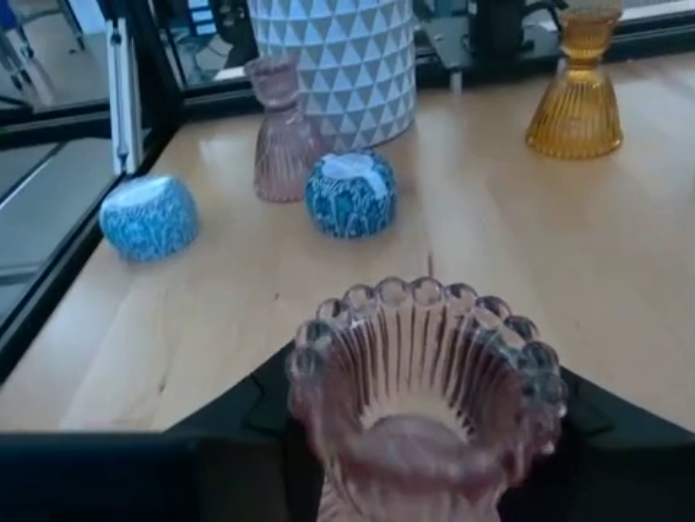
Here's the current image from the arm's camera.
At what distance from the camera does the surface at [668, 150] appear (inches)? 12.7 in
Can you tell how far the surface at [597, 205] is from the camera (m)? 0.286 m
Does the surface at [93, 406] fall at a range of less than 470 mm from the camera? Yes
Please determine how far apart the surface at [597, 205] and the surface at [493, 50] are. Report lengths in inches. 9.9 in
